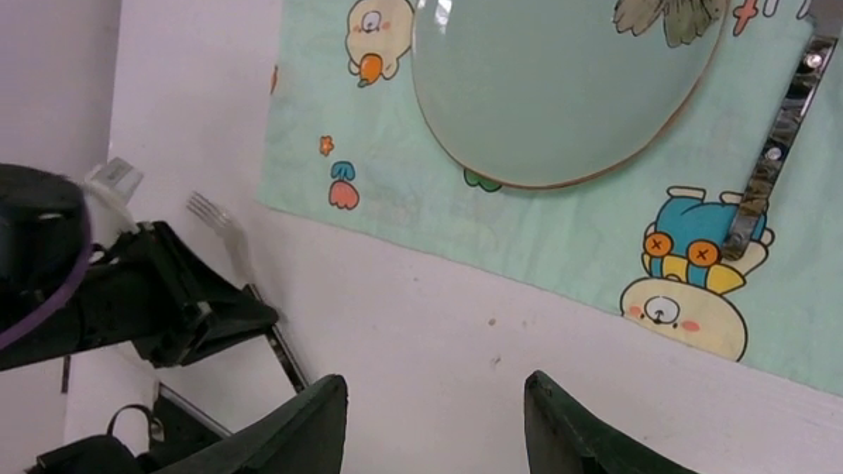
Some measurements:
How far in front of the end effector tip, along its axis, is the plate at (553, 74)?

Approximately 0.252m.

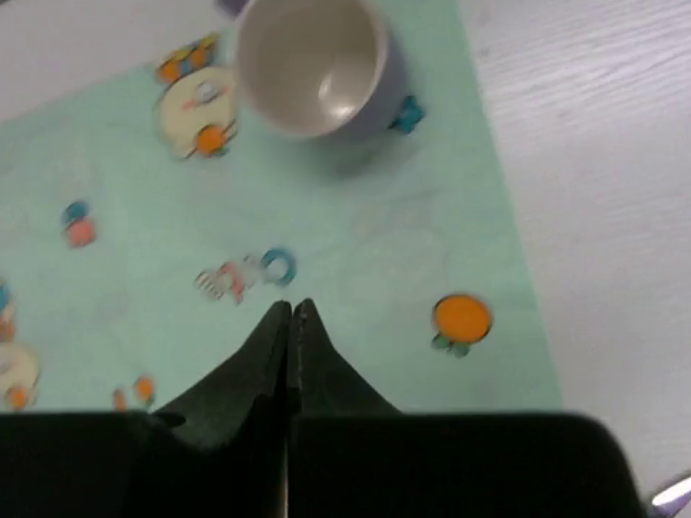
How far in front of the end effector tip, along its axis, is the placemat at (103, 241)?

Approximately 0.210m.

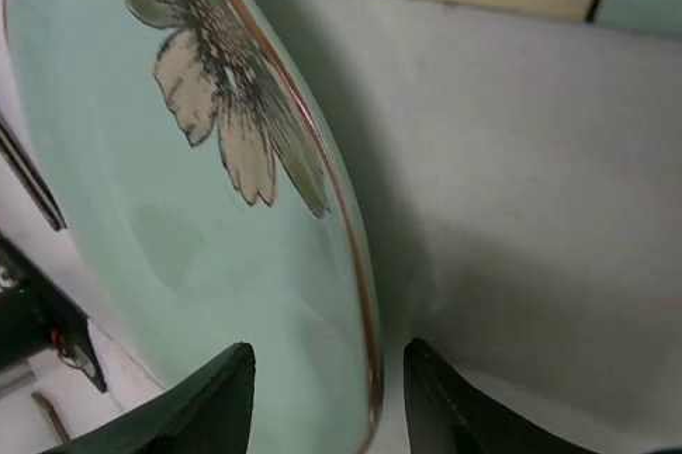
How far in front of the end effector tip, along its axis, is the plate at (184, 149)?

Approximately 0.070m.

